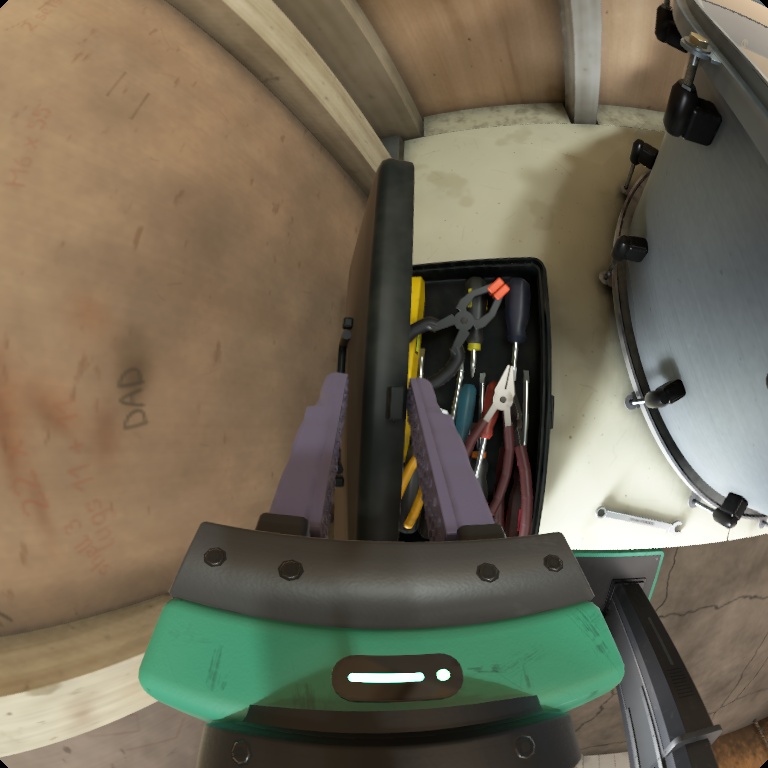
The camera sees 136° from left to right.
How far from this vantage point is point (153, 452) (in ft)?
0.631

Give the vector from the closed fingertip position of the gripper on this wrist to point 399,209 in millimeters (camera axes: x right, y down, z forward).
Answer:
(12, -104, 0)

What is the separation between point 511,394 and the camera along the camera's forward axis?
0.993 ft

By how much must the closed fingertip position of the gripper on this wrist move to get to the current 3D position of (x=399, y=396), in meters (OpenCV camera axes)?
(0.011, 0.003, -0.016)

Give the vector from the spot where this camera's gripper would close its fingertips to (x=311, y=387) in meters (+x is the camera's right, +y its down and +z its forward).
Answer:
(-0.083, 0.001, 0.211)

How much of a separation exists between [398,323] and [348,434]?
94mm

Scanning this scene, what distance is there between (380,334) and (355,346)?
57 millimetres

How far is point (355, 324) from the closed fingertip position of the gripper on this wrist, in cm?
7.7

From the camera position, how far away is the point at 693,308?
171mm

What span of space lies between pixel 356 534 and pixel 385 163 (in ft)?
0.716

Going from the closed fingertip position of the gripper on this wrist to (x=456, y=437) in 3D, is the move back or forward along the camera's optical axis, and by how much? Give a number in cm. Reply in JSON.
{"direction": "back", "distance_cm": 5.3}

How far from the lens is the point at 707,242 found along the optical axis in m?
0.129

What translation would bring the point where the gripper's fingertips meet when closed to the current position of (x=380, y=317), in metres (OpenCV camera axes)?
(0.002, -0.037, -0.006)

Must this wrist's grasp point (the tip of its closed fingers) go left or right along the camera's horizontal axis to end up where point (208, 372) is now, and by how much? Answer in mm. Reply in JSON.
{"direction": "left", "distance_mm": 143}

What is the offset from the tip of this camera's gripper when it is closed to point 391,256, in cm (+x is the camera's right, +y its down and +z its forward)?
(0.7, -7.2, -0.3)

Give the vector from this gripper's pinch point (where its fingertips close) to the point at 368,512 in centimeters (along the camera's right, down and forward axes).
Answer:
(-0.4, 6.2, -1.3)

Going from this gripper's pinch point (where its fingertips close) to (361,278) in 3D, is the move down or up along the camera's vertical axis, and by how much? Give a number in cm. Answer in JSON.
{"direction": "up", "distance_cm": 7.5}

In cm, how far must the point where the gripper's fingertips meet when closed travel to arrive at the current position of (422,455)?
6.0

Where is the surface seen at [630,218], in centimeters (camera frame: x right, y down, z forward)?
(34.4, -23.1, 31.7)

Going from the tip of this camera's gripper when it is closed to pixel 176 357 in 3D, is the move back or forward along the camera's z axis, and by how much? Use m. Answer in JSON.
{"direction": "forward", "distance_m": 0.044}
